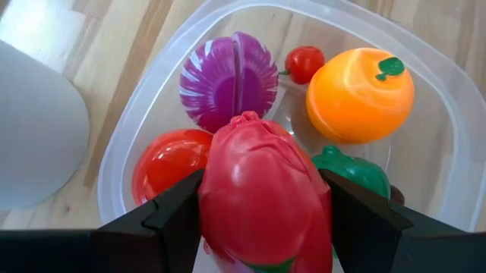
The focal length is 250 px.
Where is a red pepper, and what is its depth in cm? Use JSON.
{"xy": [266, 192], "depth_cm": 7.5}
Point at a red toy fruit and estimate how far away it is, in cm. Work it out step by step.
Location: (175, 155)
Edge pixels: (132, 180), (211, 134)
Apparent size = √((211 - 132)² + (180 - 134)²) = 91 px
Real size ≈ 4.7 cm
Depth = focal length · real size / apparent size = 250 · 4.7 / 91 = 12.9 cm
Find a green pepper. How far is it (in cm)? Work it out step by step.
Location: (353, 167)
Edge pixels: (320, 154), (389, 184)
Apparent size = √((389 - 320)² + (184 - 154)²) = 75 px
Real size ≈ 3.3 cm
Depth = focal length · real size / apparent size = 250 · 3.3 / 75 = 11.0 cm
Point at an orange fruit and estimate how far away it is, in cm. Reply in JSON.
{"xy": [360, 92], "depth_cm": 11.8}
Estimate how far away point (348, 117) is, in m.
0.125
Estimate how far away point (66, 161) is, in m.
0.149
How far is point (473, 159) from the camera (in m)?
0.158
